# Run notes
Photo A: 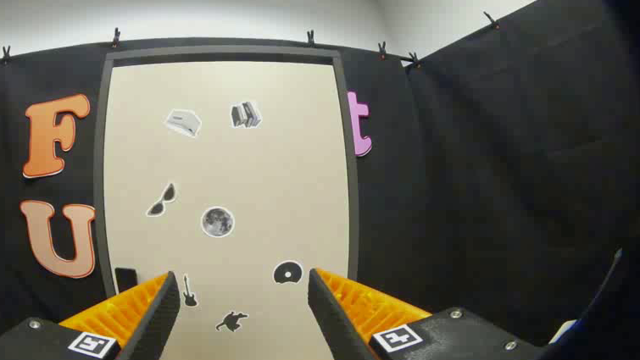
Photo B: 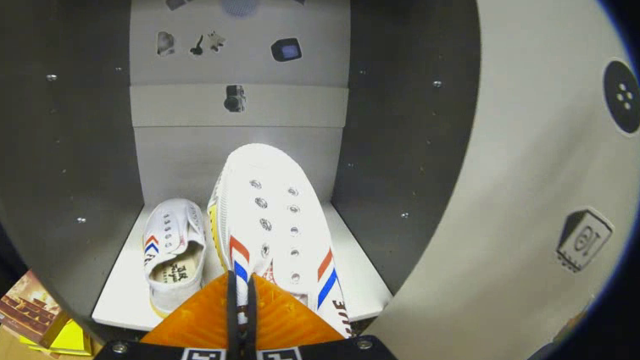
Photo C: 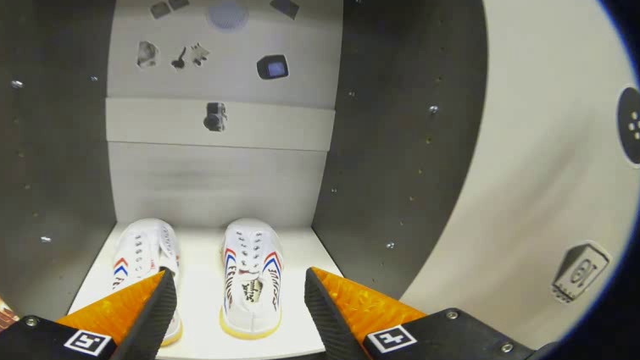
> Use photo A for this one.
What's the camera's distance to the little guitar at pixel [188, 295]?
Looking through the camera, the little guitar at pixel [188, 295] is about 31.1cm away.
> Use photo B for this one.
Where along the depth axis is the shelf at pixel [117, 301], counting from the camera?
The distance between the camera and the shelf at pixel [117, 301] comes out to 20.9cm.
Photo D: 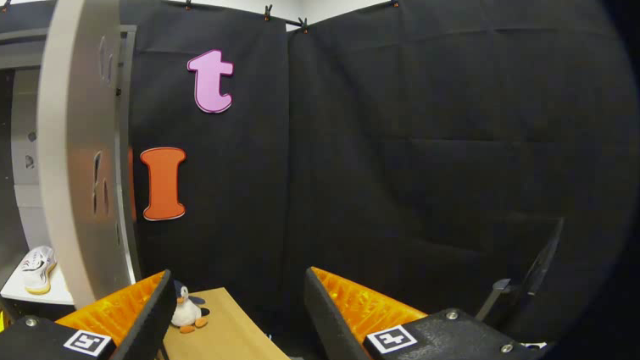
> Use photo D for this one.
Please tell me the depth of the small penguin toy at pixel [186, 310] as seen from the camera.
The distance between the lens and the small penguin toy at pixel [186, 310] is 75.5cm.
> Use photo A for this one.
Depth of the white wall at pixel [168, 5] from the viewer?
Relative to the camera, the white wall at pixel [168, 5] sits at a depth of 105.0cm.
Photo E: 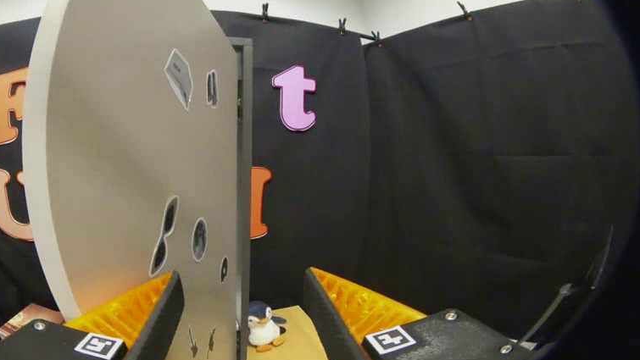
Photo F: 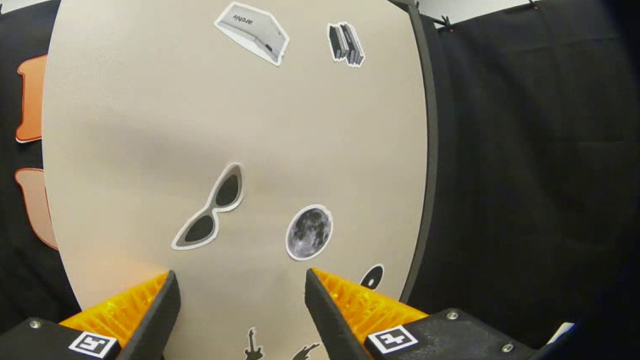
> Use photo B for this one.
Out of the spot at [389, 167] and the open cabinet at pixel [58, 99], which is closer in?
Looking at the spot at [389, 167] and the open cabinet at pixel [58, 99], what sits nearer the lens is the open cabinet at pixel [58, 99].
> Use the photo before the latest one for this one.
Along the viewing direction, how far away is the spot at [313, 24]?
The depth of the spot at [313, 24] is 99.6cm.
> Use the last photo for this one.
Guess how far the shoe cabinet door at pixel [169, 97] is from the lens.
From the lens, the shoe cabinet door at pixel [169, 97] is about 11.9cm away.
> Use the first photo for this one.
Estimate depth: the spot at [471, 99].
The camera depth at the spot at [471, 99] is 94.0cm.
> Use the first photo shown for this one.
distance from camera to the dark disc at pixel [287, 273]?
The distance between the camera and the dark disc at pixel [287, 273] comes out to 36.0cm.
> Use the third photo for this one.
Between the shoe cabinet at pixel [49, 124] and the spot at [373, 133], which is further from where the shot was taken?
Of the two, the spot at [373, 133] and the shoe cabinet at pixel [49, 124], the farther is the spot at [373, 133].
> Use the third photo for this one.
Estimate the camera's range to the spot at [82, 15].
Looking through the camera, the spot at [82, 15] is about 16.6cm away.
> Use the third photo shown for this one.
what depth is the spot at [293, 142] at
From where the picture was taken, the spot at [293, 142] is about 41.1cm away.
